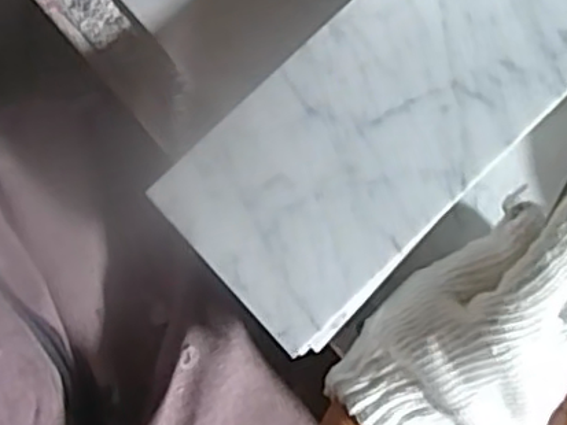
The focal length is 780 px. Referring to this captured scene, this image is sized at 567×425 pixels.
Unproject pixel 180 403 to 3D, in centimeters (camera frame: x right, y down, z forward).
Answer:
(-6.1, 11.3, 47.8)

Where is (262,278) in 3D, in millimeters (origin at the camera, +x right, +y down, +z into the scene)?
(-10, 30, 361)

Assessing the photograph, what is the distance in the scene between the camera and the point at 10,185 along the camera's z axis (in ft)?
1.56

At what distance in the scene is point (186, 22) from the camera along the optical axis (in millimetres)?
425

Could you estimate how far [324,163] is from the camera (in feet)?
1.20

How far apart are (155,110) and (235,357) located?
164mm

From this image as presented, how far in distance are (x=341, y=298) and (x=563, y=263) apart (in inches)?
3.82

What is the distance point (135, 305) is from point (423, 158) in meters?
0.22

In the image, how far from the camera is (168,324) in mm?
493

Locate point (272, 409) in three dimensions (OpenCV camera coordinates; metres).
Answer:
(-0.007, 0.120, 0.493)

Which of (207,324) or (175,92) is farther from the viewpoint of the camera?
(207,324)

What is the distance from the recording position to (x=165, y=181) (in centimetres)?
36.5

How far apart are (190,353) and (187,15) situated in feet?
0.67

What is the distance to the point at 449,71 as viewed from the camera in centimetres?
36.5

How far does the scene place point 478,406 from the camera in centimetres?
34.4

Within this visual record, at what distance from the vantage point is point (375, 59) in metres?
0.37

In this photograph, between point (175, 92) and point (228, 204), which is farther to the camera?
point (175, 92)

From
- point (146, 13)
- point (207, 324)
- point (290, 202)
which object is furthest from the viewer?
point (207, 324)

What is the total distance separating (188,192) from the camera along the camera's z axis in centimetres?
36.5

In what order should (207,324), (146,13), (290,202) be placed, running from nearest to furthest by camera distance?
(290,202) < (146,13) < (207,324)

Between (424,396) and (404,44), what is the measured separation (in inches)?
6.31

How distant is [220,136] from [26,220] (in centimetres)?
16.7

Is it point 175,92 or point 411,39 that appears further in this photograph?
point 175,92
